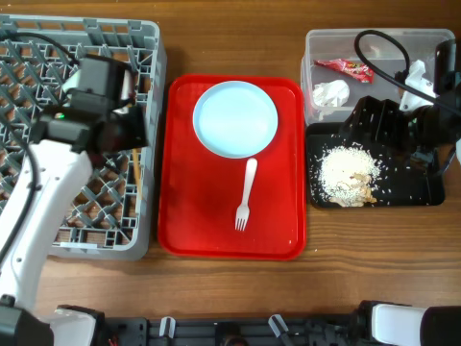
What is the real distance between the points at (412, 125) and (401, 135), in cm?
2.4
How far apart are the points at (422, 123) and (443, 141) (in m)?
0.038
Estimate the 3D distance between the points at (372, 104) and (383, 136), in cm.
5.4
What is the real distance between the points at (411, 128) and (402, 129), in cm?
1.6
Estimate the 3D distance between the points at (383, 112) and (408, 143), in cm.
5.5
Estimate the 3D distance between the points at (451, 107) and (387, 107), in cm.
15.1
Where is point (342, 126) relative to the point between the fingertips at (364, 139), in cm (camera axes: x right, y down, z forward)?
-4.4, -2.0, -2.3
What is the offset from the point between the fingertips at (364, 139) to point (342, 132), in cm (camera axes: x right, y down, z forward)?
-4.6, -1.0, -3.2
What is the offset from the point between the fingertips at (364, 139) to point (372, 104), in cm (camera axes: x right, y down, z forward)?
-1.9, -4.5, -8.6
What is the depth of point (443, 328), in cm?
44.3
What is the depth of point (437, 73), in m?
0.556
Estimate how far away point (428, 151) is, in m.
0.639
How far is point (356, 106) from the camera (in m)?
0.651
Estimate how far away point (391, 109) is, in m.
0.623
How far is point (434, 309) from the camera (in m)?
0.465
